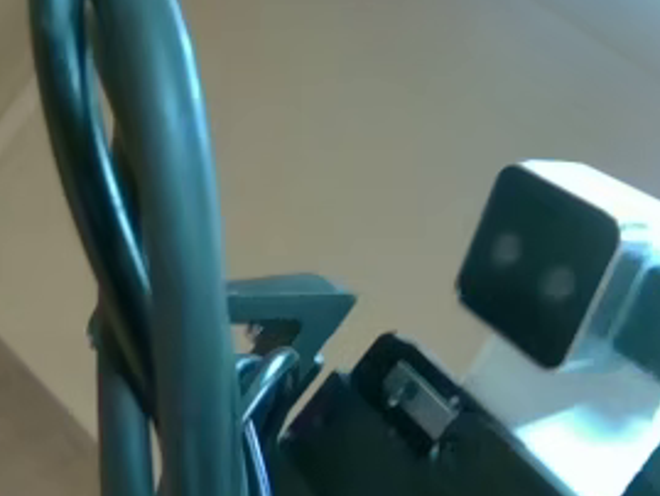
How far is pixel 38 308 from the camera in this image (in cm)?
90.8

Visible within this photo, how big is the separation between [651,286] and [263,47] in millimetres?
725

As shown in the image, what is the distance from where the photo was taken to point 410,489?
212 mm

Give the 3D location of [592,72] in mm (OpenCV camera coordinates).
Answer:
(243, -166, 816)

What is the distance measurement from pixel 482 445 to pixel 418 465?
1.9 centimetres

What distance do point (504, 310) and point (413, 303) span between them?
0.63m

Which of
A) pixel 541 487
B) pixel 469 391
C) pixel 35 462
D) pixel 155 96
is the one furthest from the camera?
pixel 35 462

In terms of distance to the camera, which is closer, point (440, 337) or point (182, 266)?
point (182, 266)

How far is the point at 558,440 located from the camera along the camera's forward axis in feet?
0.68

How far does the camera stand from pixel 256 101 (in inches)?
34.26

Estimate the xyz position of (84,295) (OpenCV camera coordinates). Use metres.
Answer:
(-0.287, 0.056, 0.899)

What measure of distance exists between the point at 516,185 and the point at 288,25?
69.5cm

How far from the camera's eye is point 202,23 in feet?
2.89

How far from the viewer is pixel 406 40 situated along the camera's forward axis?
845mm

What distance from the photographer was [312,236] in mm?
859

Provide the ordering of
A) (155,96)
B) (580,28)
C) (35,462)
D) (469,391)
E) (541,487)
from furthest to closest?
(580,28), (35,462), (469,391), (541,487), (155,96)

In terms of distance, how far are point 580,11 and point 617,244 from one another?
685 mm

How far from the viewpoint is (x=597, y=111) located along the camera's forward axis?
2.676 ft

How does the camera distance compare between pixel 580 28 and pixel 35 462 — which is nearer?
pixel 35 462

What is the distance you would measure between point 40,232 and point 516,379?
0.80 metres

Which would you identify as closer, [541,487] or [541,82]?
[541,487]

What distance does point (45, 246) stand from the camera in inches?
35.75

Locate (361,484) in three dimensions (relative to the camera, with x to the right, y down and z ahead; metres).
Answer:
(0.008, 0.065, 0.221)
